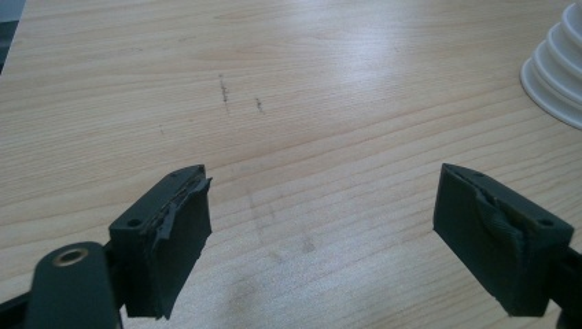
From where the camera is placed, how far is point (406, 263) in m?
0.138

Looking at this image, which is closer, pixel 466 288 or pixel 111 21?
pixel 466 288

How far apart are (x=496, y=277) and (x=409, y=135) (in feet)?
0.403

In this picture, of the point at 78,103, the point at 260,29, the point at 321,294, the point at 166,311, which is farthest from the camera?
the point at 260,29

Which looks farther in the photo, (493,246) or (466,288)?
(466,288)

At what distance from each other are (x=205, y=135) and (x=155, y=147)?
30mm

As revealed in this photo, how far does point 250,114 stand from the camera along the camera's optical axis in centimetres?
19.3

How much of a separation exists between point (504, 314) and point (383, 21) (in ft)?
0.767

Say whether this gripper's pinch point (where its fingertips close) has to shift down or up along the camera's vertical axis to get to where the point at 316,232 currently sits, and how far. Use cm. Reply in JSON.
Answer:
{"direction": "down", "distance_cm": 2.7}

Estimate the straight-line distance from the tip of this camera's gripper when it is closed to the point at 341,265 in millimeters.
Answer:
49

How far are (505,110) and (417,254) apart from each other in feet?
0.422

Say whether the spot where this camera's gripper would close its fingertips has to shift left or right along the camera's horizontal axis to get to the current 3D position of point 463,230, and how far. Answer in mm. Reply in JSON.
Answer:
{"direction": "right", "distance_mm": 39}

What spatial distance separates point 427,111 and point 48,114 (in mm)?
248

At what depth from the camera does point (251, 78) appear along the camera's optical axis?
8.41 inches

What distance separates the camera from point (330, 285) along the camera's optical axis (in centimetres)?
13.2

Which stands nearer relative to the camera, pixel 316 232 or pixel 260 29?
pixel 316 232

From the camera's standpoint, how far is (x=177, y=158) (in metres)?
0.172

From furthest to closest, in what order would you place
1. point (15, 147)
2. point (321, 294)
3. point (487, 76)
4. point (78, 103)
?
point (487, 76) → point (78, 103) → point (15, 147) → point (321, 294)

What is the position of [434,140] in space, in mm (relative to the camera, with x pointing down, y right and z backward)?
(-14, 89, -182)

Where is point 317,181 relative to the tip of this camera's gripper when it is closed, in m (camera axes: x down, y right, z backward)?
(0.003, 0.005, -0.051)

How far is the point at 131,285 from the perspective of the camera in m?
0.066

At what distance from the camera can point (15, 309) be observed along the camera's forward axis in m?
0.056

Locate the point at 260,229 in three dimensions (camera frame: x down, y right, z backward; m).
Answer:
(0.033, -0.015, -0.147)

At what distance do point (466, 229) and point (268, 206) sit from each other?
0.308 ft

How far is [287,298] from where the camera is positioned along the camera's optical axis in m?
0.129

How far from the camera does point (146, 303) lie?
67 mm

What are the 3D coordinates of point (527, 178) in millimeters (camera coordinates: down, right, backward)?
(9, 134, -166)
